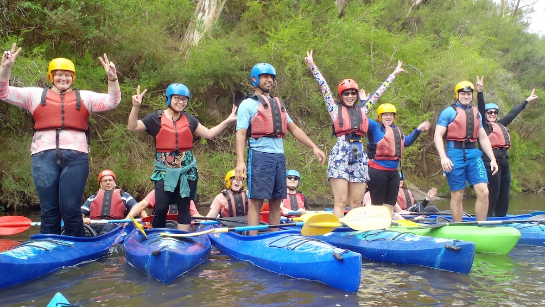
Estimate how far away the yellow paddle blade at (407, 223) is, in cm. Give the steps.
Edges: (395, 222), (420, 224)
Physical size ≈ 30.4 cm
Size in pixels = √((420 - 395)² + (224 - 222)²) = 25 px
Focal length ≈ 440 px
Distance from the camera = focal length × physical size / size in pixels = 440 × 30.4 / 25 = 535.0 cm
